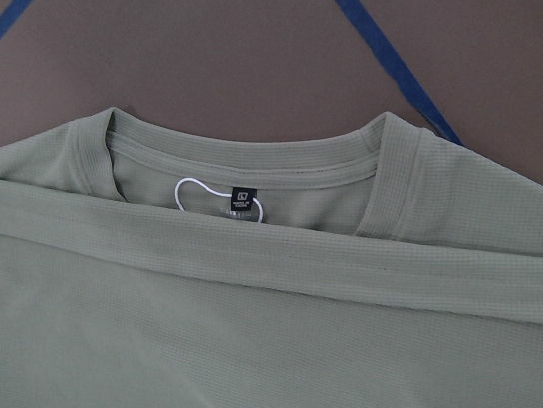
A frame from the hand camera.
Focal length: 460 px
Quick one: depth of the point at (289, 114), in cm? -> 25.8 cm.
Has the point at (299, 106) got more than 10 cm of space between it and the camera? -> Yep.
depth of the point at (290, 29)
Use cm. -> 24.8 cm.
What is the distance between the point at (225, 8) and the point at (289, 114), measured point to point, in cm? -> 6.8 cm.
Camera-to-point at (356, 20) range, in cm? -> 23.9 cm.
